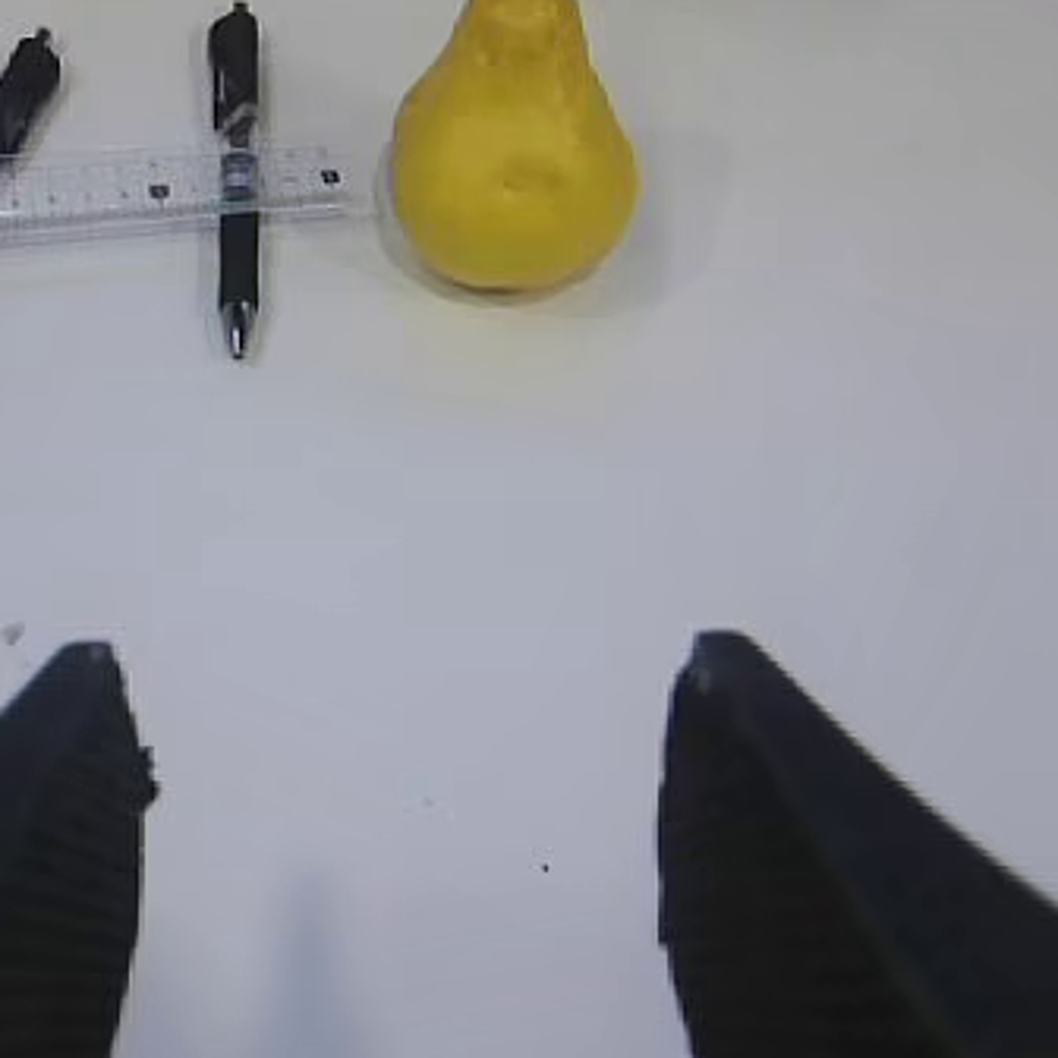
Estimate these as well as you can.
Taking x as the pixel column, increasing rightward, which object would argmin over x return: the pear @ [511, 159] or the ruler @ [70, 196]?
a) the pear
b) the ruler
b) the ruler
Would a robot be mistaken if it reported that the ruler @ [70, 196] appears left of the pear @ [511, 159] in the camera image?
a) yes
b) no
b) no
